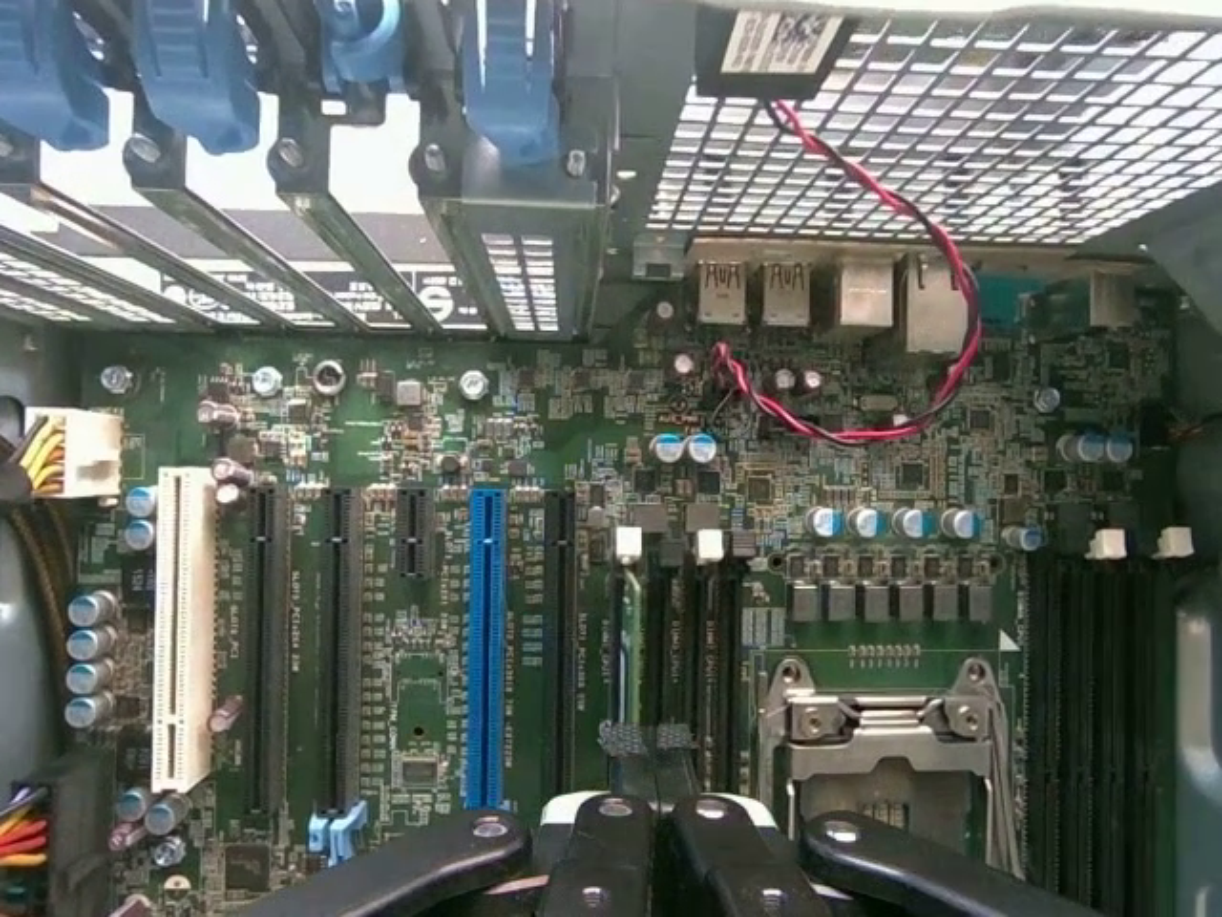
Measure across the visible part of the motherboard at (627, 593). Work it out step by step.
Physical size ≈ 27.0 cm
Endpoints: (113, 621), (1028, 572)
Apparent size = sqrt((1028 - 113)^2 + (621 - 572)^2) = 916 px
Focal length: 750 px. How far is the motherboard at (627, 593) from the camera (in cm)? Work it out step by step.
Distance from the camera = focal length * physical size / apparent size = 750 * 27.0 / 916 = 22.1 cm
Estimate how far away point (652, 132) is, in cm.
13.1
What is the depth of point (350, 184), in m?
0.112
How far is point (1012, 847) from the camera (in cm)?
22.0
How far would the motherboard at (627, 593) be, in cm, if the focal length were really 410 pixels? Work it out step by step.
Distance from the camera = focal length * physical size / apparent size = 410 * 27.0 / 916 = 12.1 cm
